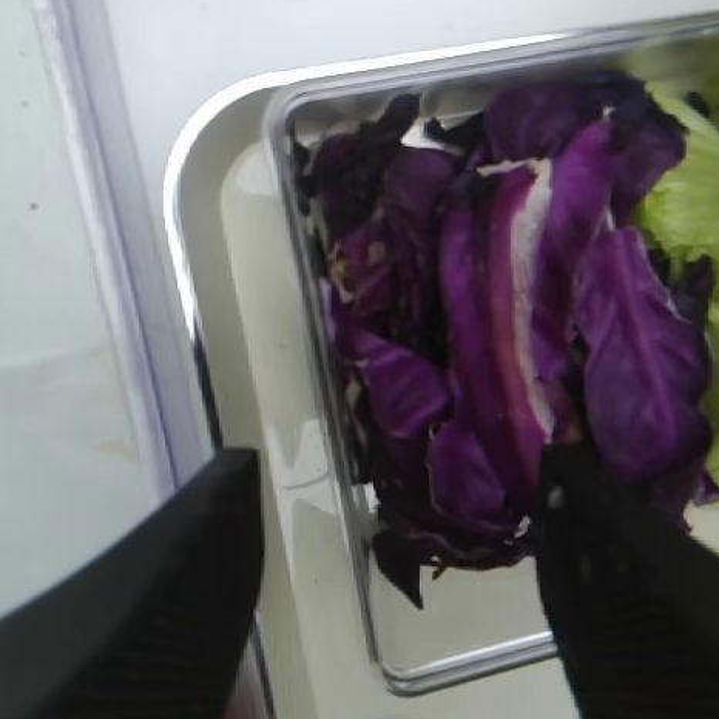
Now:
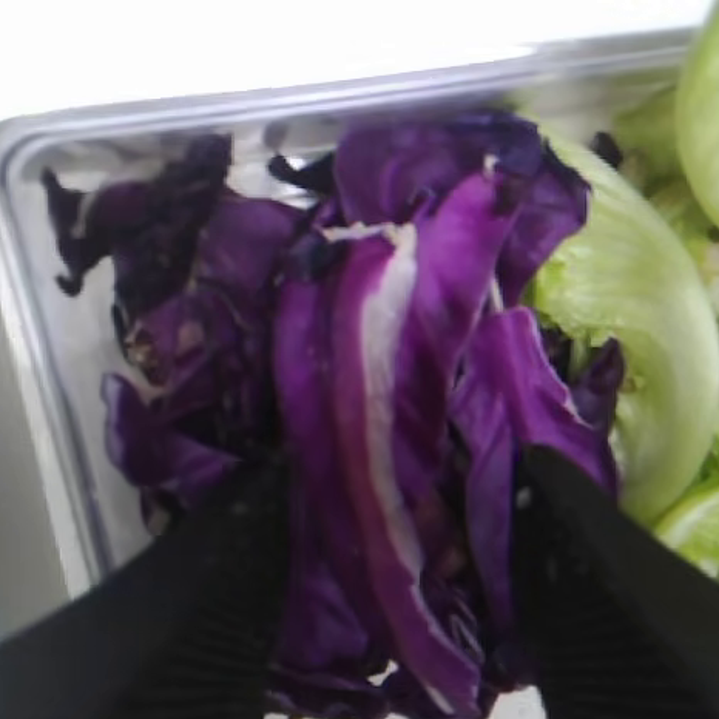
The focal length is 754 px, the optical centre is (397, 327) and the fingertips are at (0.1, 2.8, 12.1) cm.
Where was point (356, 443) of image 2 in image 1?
[505, 325]
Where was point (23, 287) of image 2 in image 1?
[284, 206]
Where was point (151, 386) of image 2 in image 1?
[346, 292]
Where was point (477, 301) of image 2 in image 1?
[597, 219]
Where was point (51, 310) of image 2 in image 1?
[298, 225]
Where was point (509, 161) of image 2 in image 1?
[621, 111]
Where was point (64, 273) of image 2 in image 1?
[299, 200]
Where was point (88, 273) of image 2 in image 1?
[311, 202]
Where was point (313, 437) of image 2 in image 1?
[470, 325]
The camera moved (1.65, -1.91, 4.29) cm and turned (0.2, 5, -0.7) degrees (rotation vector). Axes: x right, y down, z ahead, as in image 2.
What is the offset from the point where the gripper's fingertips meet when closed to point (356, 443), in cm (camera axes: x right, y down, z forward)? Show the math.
In image 1: (505, 325)
Lens distortion: small
Corrected for the turn = (505, 325) rotated by (-0.2, -5, 0.7) degrees = (439, 329)
Shift in y = 329 - 443 = -114 px
Pixels from centre = 329 - 327 = 2 px
Depth = (focal length * move down - pixels from centre * move ahead) / shift = (754 * (-1.91) - 2 * 4.29) / (-114) = (-1440.14 - 8.58) / (-114) = -1448.72 / (-114) = 12.7 cm
Right of the camera = (x - centre x) * depth / focal length = (356 - 397) * 12.7 / 754 = -0.7 cm
Down from the camera = (y - centre y) * depth / focal length = (443 - 327) * 12.7 / 754 = 2.0 cm
Offset = (right, down, depth) - fingertips = (-0.7, 2.0, 12.7) - (0.1, 2.8, 12.1) = (-0.8, -0.8, 0.6) cm
Between the fingers? maybe
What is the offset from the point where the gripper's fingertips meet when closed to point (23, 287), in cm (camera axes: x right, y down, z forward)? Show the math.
In image 1: (284, 206)
Lens distortion: small
Corrected for the turn = (284, 206) rotated by (-0.2, -5, 0.7) degrees = (217, 205)
Shift in x = 217 - 23 = 194 px
Pixels from centre = 217 - 397 = -180 px
Depth = (focal length * move right - pixels from centre * move ahead) / shift = (754 * 1.65 - (-180) * 4.29) / 194 = (1244.1 - (-772.2)) / 194 = 2016.3 / 194 = 10.4 cm
Right of the camera = (x - centre x) * depth / focal length = (23 - 397) * 10.4 / 754 = -5.2 cm
Down from the camera = (y - centre y) * depth / focal length = (287 - 327) * 10.4 / 754 = -0.6 cm
Offset = (right, down, depth) - fingertips = (-5.2, -0.6, 10.4) - (0.1, 2.8, 12.1) = (-5.3, -3.4, -1.7) cm
Between the fingers? no
